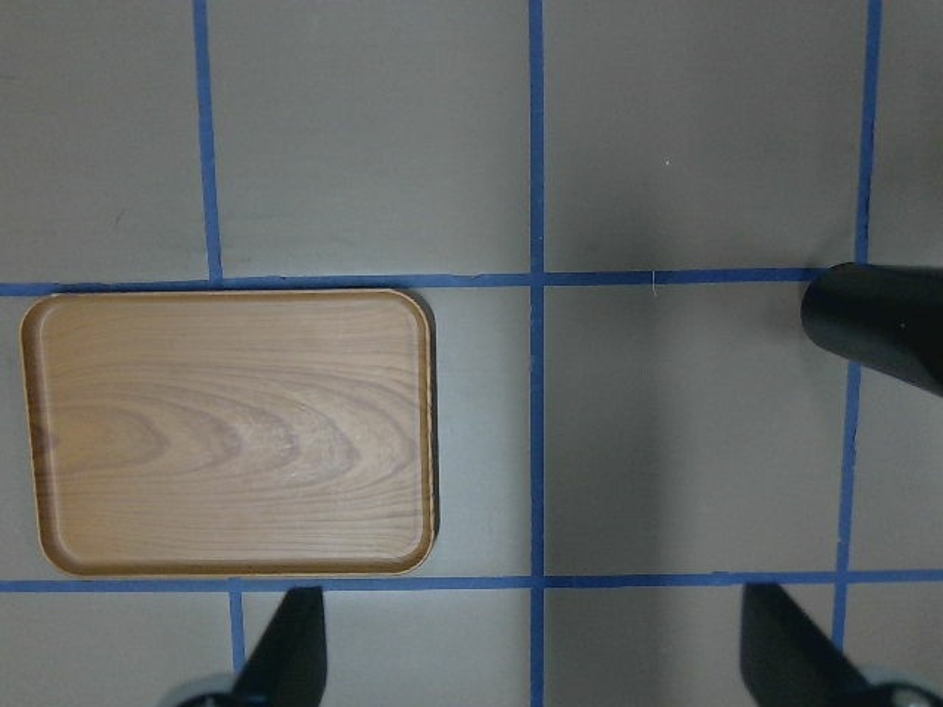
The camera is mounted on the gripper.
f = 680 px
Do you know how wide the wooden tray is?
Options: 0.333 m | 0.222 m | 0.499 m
0.222 m
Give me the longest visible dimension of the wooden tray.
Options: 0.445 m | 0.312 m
0.312 m
